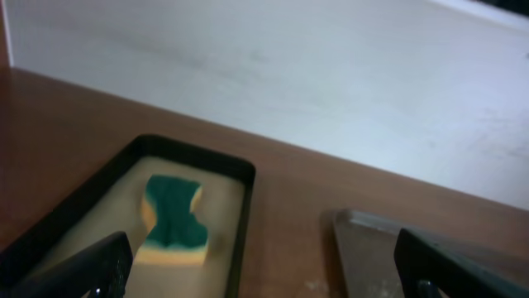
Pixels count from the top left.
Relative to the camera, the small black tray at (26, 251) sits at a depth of 22.6 centimeters.
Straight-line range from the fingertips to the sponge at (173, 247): 20.1 centimeters.
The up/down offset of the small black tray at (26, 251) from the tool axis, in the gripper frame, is 10.5 centimeters down.
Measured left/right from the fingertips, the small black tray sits 20.3 centimeters to the left.
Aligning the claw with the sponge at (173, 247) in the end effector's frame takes 9.0 centimeters to the left and 13.0 centimeters down.
